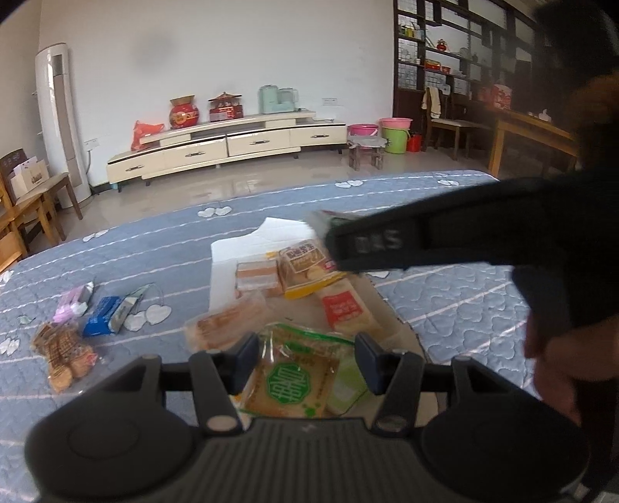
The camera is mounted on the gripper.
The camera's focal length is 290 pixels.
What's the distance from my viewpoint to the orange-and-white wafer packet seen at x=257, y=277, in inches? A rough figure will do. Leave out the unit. 12
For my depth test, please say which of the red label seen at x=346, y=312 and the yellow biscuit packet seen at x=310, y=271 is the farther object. yellow biscuit packet
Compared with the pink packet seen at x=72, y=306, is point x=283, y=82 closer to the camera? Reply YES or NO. NO.
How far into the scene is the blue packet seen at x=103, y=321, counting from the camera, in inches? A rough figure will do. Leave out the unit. 10
